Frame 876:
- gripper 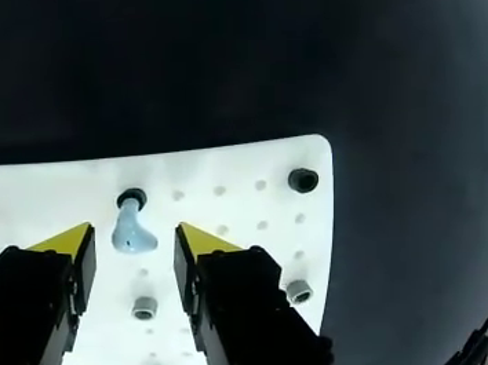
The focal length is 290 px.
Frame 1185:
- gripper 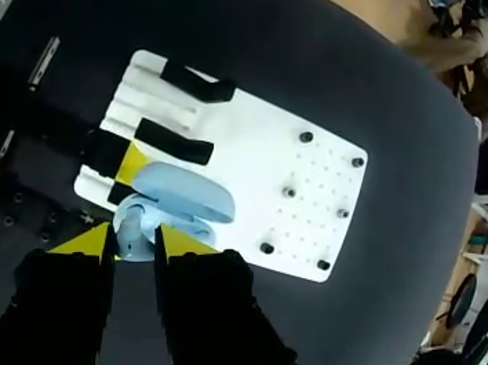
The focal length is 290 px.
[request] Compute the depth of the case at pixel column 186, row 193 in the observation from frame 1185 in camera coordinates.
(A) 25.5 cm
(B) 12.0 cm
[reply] B
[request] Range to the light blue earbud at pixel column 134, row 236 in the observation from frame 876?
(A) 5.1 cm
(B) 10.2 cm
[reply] B
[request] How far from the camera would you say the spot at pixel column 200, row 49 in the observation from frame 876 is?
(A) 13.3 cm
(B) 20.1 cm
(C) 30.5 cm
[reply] A
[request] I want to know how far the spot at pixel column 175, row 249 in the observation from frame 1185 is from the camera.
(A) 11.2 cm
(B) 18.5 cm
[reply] A
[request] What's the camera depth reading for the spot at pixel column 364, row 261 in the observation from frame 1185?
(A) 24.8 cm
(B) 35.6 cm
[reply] B
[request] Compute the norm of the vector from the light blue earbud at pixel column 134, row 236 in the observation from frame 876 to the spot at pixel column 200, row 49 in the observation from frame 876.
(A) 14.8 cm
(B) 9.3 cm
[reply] B
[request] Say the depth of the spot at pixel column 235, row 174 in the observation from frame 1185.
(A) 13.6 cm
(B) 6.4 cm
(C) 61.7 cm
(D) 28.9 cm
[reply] D
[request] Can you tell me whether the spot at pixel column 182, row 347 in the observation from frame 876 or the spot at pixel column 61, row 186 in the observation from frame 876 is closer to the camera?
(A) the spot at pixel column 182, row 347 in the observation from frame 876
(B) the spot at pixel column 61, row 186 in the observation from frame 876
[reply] B
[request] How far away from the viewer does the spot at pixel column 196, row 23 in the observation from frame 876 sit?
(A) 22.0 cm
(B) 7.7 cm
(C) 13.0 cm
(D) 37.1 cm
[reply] C
